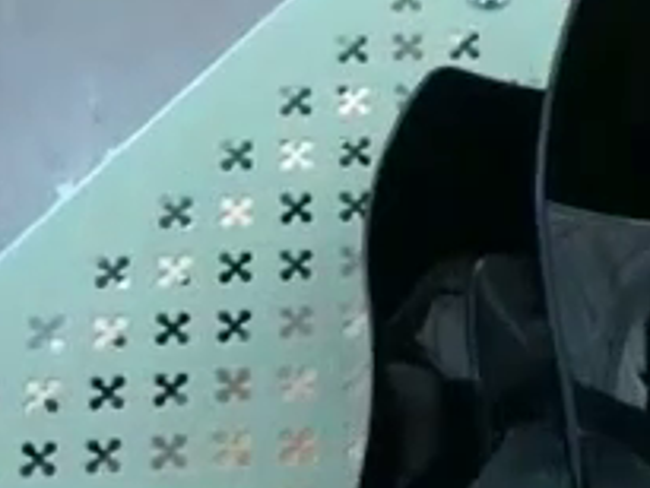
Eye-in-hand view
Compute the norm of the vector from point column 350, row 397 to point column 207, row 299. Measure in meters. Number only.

0.032

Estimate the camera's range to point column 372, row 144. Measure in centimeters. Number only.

20.3

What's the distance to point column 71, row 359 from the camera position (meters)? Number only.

0.193

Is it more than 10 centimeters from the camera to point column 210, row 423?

Yes.

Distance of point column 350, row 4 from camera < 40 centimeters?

Yes.

